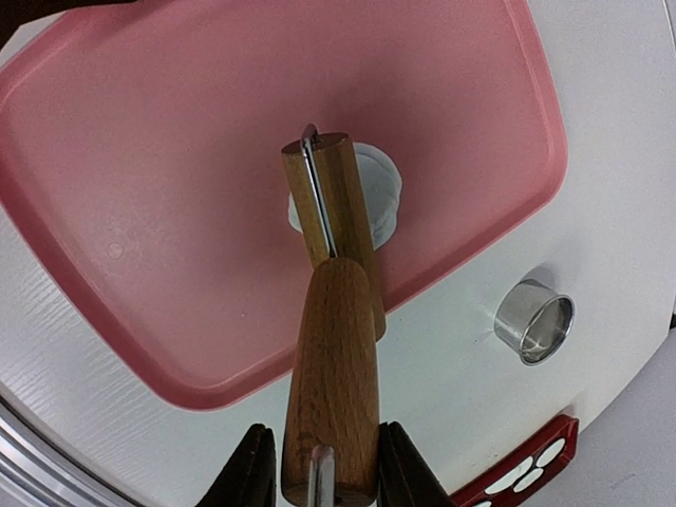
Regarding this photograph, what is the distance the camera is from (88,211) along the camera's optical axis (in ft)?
0.497

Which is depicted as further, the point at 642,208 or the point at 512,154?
the point at 642,208

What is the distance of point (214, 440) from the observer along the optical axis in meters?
0.223

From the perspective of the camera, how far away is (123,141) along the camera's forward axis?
14.6cm

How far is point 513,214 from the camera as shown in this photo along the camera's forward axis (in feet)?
0.736

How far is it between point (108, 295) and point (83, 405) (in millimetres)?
88

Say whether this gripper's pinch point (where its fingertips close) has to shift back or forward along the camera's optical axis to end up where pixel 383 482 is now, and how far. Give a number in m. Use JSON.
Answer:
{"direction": "back", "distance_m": 0.023}

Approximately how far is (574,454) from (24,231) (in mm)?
669

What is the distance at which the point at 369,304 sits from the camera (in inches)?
5.22

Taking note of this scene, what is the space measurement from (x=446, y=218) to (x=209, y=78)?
0.151 meters

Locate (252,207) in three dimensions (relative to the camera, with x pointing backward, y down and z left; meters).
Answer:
(-0.176, -0.023, 0.038)

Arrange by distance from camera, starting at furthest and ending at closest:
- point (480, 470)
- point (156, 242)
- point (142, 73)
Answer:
point (480, 470) > point (156, 242) > point (142, 73)

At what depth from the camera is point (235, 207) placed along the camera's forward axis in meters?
0.173

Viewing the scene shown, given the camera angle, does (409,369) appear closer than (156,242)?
No

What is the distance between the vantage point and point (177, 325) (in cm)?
18.6

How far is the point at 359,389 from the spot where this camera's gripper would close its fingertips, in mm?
16

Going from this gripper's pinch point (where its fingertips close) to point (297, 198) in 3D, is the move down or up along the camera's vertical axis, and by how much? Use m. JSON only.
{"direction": "up", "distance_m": 0.075}

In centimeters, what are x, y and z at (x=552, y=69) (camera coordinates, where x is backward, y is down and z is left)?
(-19.7, -12.8, -15.4)

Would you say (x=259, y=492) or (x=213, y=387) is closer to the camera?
(x=259, y=492)

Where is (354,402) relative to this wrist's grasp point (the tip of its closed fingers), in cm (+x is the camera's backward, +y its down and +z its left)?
(0.4, -1.3, -0.4)

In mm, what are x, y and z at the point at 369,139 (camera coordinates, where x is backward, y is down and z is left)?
(-181, -59, -20)

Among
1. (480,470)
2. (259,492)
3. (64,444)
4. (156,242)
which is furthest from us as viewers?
(480,470)

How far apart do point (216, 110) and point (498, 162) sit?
167mm

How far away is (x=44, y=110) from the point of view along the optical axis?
0.128m

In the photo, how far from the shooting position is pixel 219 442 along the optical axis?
22.4cm

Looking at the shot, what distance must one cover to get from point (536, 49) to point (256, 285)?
231 mm

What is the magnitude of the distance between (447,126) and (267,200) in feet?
0.353
